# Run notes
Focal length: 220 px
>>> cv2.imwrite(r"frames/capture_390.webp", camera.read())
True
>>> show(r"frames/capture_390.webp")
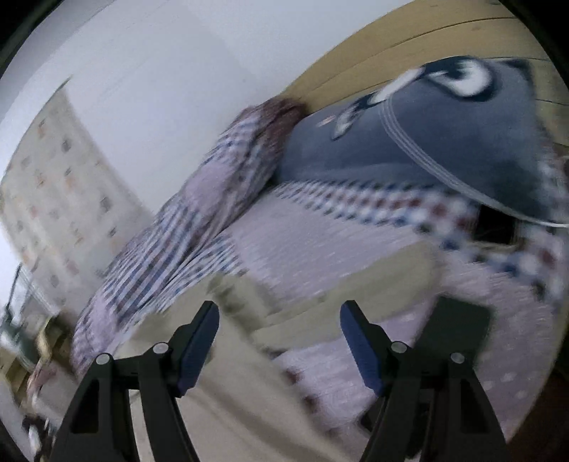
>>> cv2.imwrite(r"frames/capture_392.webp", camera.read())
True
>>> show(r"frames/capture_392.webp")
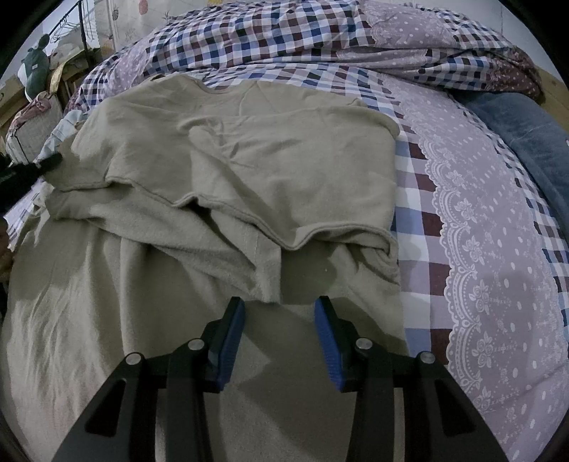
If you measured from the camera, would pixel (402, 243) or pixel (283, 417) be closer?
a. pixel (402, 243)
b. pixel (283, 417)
b.
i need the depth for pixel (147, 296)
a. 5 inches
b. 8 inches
a.
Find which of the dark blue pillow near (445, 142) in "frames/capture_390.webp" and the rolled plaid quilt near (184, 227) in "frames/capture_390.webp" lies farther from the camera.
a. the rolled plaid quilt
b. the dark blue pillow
a.
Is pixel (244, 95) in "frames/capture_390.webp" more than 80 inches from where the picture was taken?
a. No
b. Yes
a.
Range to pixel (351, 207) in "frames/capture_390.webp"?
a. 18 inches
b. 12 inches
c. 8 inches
a.
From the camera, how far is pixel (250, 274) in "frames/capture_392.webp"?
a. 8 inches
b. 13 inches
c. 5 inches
c.
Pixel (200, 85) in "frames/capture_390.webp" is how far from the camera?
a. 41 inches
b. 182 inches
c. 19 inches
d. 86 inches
a.
